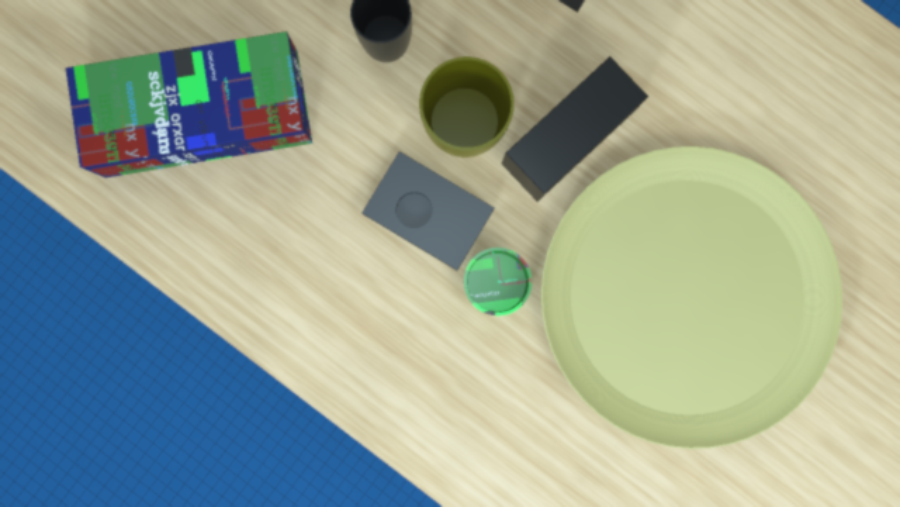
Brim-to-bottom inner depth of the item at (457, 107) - 0.07 meters
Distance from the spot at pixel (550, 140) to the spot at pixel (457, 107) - 0.11 meters
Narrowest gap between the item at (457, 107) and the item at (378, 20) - 0.04 meters
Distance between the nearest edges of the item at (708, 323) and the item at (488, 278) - 0.01 meters
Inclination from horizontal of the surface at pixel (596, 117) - 0°
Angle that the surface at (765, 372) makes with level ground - 0°
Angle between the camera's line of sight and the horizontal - 86°
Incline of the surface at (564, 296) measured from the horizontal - 24°
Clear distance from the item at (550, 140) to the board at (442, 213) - 0.03 meters
